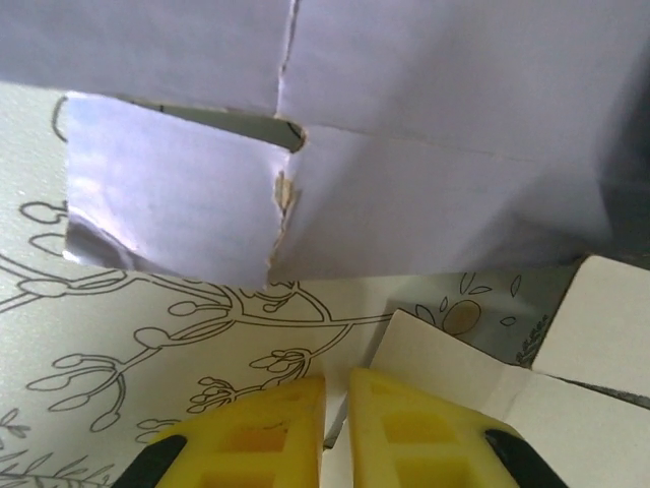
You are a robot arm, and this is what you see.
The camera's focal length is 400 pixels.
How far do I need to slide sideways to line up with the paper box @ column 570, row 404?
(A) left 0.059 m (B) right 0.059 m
B
